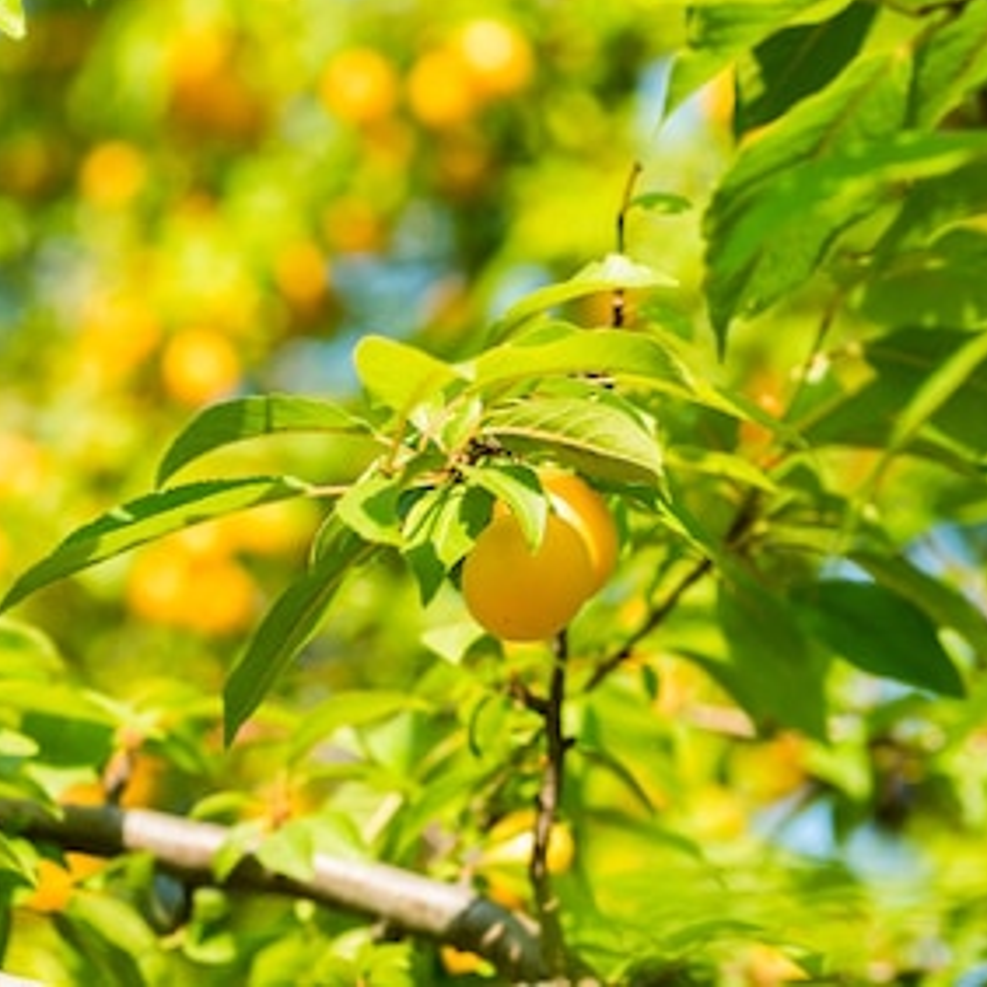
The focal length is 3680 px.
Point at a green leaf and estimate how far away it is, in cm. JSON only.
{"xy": [145, 526], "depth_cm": 64.4}
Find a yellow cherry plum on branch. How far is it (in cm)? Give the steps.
Position in the image: (544, 568)
Endpoints: (481, 624), (600, 502)
Span in the image = √((600 - 481)² + (624 - 502)²) = 170 px
Actual span ≈ 3.1 cm
Distance = focal length · actual span / span in the image = 3680 · 3.1 / 170 = 67.1 cm
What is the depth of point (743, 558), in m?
0.811
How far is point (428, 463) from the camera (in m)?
0.657
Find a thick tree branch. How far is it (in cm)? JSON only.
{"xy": [246, 873], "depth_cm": 80.0}
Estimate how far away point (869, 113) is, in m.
0.647
